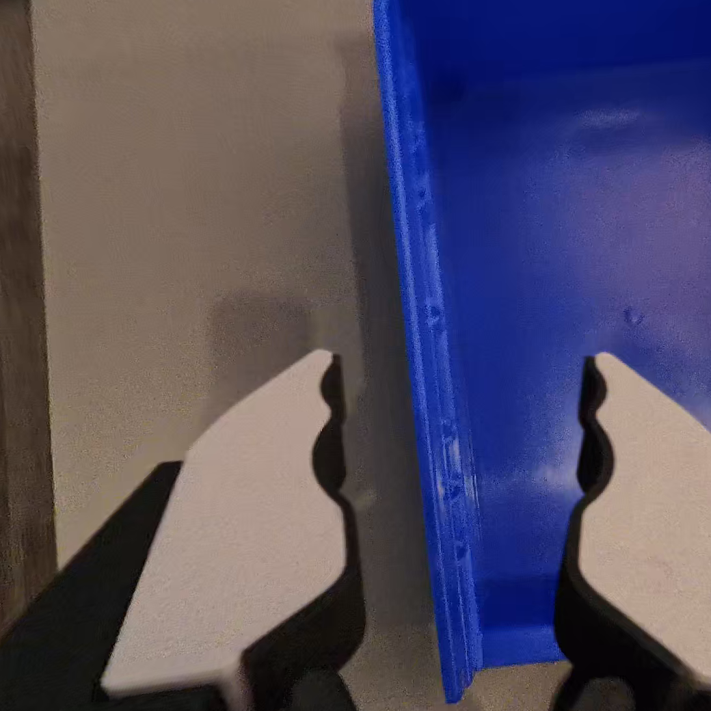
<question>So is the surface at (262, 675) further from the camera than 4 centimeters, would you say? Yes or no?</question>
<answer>Yes</answer>
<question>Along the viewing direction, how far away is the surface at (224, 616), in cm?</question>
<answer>It's about 7.0 centimeters away.</answer>
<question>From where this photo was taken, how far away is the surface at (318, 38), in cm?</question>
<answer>Depth: 32.1 centimeters.</answer>
